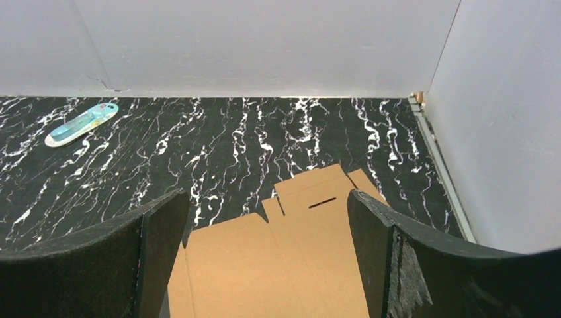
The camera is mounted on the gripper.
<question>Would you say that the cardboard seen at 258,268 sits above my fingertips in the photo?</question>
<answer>No.</answer>
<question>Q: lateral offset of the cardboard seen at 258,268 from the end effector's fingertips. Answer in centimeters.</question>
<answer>Probably 2.3 cm left.</answer>
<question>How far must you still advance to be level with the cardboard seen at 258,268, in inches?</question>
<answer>Looks like 2.5 in.</answer>
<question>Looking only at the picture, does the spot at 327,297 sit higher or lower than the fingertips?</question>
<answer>In the picture, the spot at 327,297 appears lower than the fingertips.</answer>
